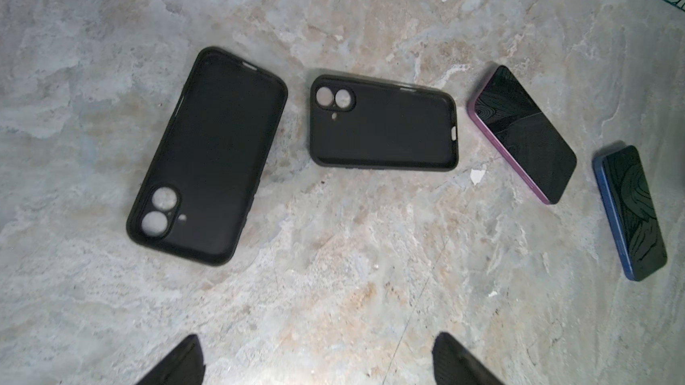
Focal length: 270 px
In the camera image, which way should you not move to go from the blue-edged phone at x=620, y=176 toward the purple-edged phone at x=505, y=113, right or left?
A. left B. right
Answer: B
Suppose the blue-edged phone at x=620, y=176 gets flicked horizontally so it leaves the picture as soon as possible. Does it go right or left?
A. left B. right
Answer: B
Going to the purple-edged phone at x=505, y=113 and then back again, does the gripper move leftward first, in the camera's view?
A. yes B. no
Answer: B
